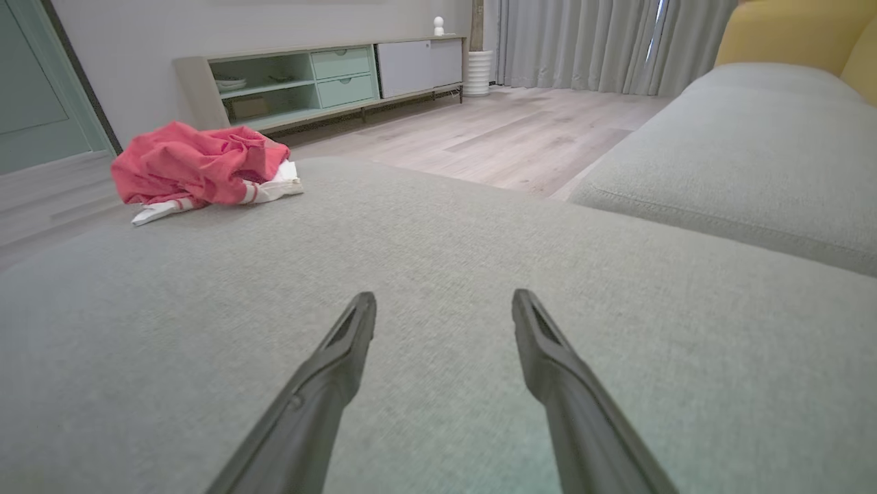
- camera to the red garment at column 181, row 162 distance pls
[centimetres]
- Approx. 34.5 cm
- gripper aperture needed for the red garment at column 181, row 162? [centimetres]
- Approx. 8.3 cm
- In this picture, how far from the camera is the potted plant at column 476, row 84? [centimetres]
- Approx. 304.9 cm
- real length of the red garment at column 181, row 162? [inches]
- Approx. 7.2 in
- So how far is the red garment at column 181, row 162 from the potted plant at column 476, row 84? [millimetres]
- Approx. 3203 mm
